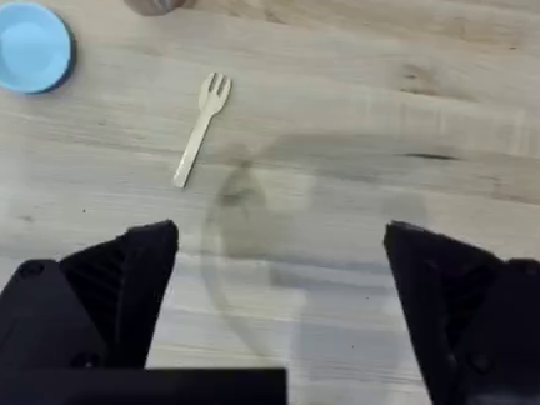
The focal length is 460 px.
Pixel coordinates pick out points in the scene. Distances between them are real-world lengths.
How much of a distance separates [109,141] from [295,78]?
184 millimetres

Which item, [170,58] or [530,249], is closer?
[170,58]

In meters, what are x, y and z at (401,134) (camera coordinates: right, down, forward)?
(0.128, -0.066, 0.440)

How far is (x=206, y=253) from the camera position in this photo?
0.442m

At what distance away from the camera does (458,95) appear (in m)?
0.439

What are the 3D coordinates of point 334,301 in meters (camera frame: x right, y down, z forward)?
(0.064, 0.098, 0.451)

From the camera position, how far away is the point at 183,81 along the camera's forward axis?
1.402 ft

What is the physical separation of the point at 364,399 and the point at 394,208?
196 millimetres

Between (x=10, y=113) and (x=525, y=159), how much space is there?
19.40 inches

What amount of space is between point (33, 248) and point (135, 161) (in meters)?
0.127

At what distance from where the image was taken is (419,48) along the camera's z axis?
1.422ft

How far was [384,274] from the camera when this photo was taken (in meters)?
0.450

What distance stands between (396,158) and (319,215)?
0.094 meters

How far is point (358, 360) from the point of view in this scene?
0.457m

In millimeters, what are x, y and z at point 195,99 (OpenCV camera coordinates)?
(-69, -97, 429)

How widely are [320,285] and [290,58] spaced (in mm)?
221

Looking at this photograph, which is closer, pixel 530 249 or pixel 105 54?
pixel 105 54

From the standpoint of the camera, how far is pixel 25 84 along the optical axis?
0.415 metres

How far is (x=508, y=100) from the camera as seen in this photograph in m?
0.441

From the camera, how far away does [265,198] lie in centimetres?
43.9

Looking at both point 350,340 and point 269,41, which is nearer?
point 269,41
